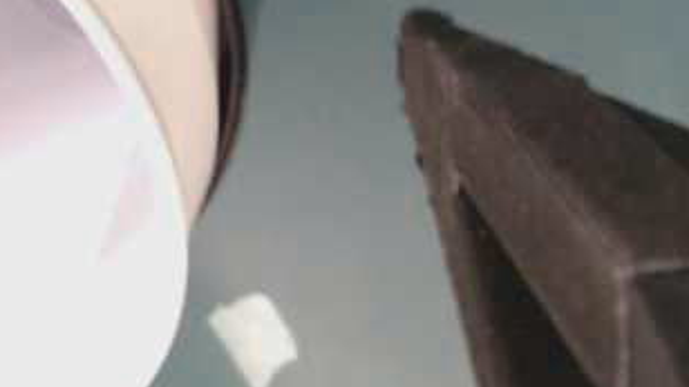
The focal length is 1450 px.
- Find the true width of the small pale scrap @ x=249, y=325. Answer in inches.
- About 0.5 in.
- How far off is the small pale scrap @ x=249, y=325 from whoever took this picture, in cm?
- I'd say 26.7 cm.
